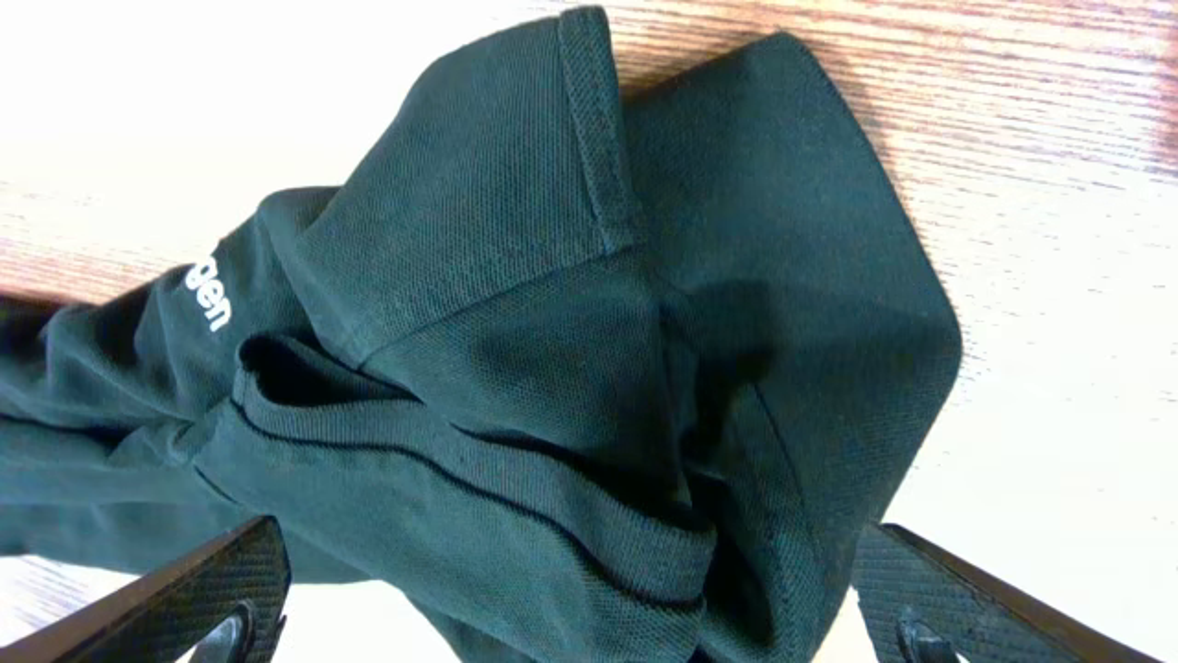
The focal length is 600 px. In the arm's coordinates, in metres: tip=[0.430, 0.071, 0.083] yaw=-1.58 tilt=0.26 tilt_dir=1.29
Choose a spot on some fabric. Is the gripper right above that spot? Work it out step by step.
Fabric: pixel (558, 360)
Where the gripper would land: (636, 410)
Error right in the picture ≈ -0.017 m
Error up in the picture ≈ 0.013 m
Picture right, in the arm's axes = (cos(yaw), sin(yaw)) = (cos(-1.58), sin(-1.58)) = (-0.009, -1.000)
Picture up, in the arm's axes = (-sin(yaw), cos(yaw)) = (1.000, -0.009)
Move = error right × picture right + error up × picture up = -0.017 × (-0.009, -1.000) + 0.013 × (1.000, -0.009) = (0.013, 0.017) m
Goal = tip + move = (0.430, 0.071) + (0.013, 0.017) = (0.443, 0.088) m
Distance to move = √(0.013² + 0.017²) = 0.021 m
Lined up (within 0.02 m)? 0.021 ≥ 0.02, so no
